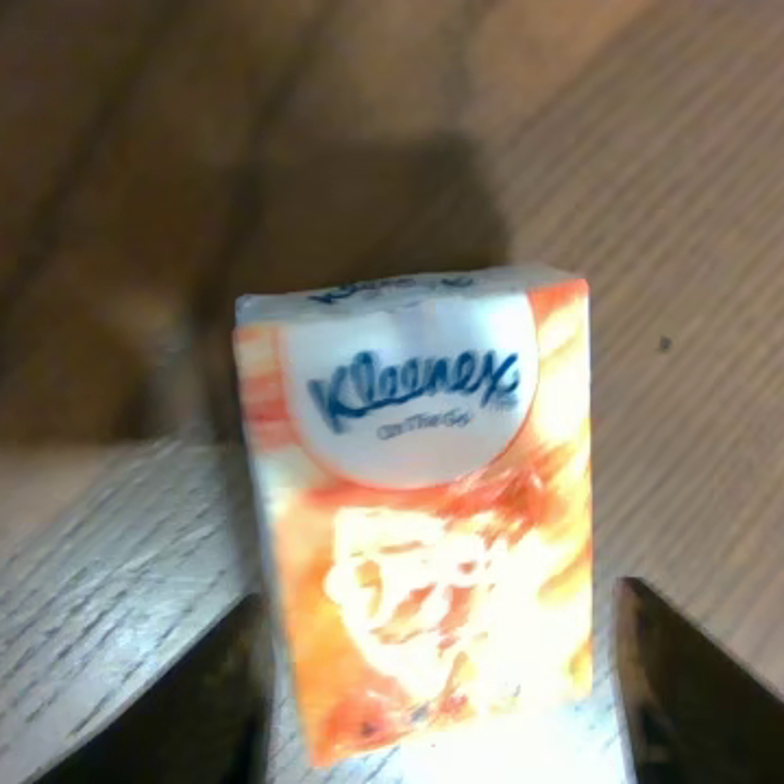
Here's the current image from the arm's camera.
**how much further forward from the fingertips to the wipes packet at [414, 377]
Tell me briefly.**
Roughly 1.2 cm ahead of the tips.

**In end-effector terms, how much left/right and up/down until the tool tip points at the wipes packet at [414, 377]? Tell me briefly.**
0.2 cm left and 3.4 cm up in the gripper's frame.

